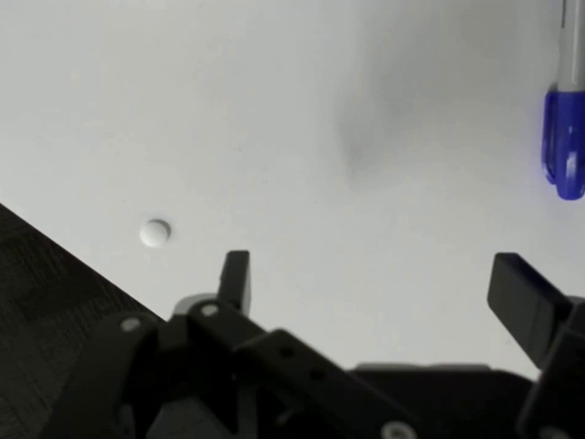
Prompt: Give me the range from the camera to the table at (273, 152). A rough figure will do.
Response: 20 centimetres

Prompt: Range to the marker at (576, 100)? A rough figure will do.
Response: 20 centimetres

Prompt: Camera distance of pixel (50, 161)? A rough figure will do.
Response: 19 centimetres

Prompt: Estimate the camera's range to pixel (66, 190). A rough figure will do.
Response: 20 centimetres

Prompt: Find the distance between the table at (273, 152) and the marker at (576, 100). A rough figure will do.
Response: 14 centimetres

